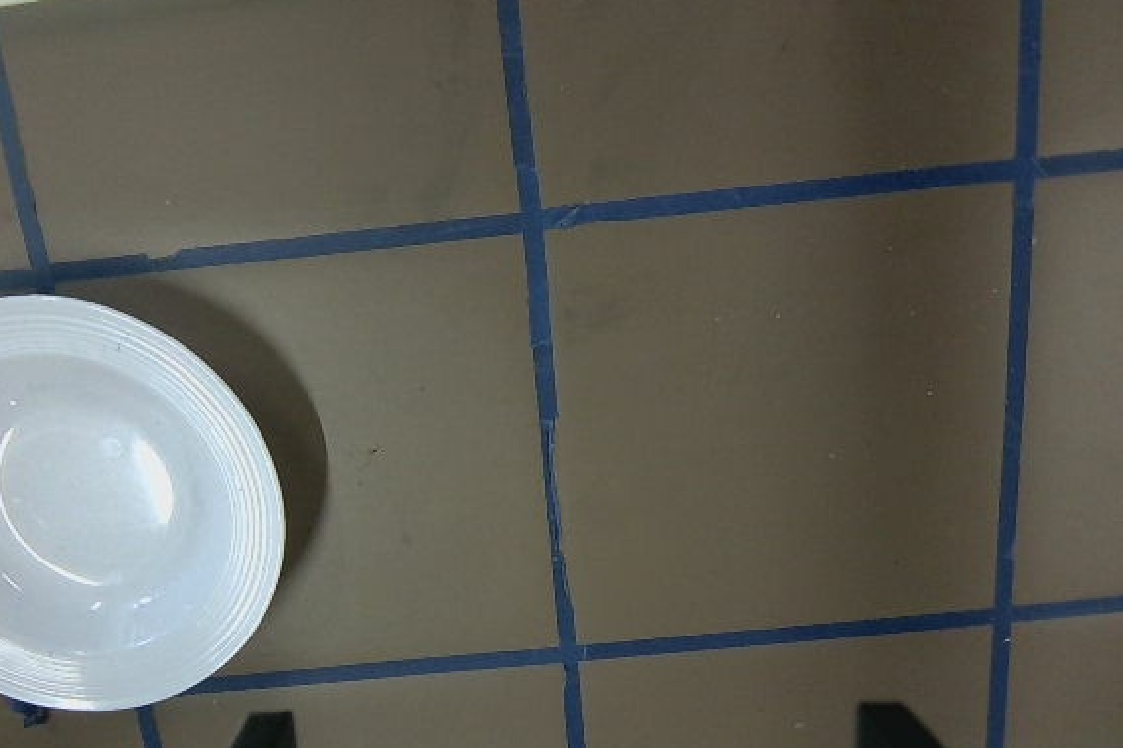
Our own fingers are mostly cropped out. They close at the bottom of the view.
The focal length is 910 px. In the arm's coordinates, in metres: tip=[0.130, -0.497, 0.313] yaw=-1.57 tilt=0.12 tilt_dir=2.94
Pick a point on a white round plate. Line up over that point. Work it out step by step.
White round plate: pixel (77, 525)
Spot straight below the gripper: (541, 381)
Gap right in the image ≈ -0.248 m
Gap up in the image ≈ -0.074 m
Image right, in the arm's axes = (cos(yaw), sin(yaw)) = (cos(-1.57), sin(-1.57)) = (0.001, -1.000)
Image up, in the arm's axes = (-sin(yaw), cos(yaw)) = (1.000, 0.001)
Move = gap right × image right + gap up × image up = -0.248 × (0.001, -1.000) + (-0.074) × (1.000, 0.001) = (-0.074, 0.248) m
Target = tip + move = (0.130, -0.497) + (-0.074, 0.248) = (0.056, -0.249) m
Length of the move = √((-0.074)² + 0.248²) = 0.259 m
Lined up already (within 0.02 m)? 0.259 ≥ 0.02, so no
